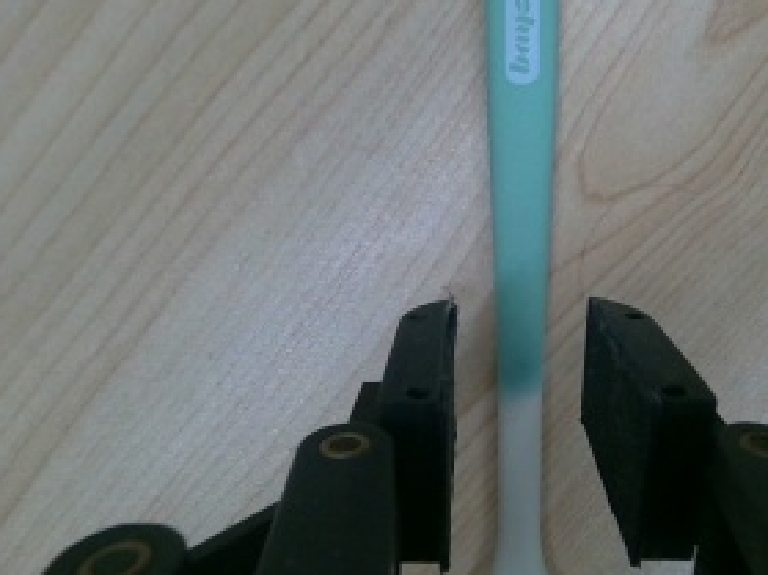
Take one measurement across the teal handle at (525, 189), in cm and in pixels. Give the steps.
Actual span ≈ 1.2 cm
Edges: (494, 189), (551, 189)
Span in pixels = 551 - 494 = 57 px
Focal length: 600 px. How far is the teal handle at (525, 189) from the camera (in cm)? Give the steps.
Depth = focal length · actual span / span in pixels = 600 · 1.2 / 57 = 12.6 cm
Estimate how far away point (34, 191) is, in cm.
13.6
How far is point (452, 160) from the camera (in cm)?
13.2
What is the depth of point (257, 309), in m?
0.14
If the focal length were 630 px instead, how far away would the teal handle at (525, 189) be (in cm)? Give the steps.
Depth = focal length · actual span / span in pixels = 630 · 1.2 / 57 = 13.3 cm
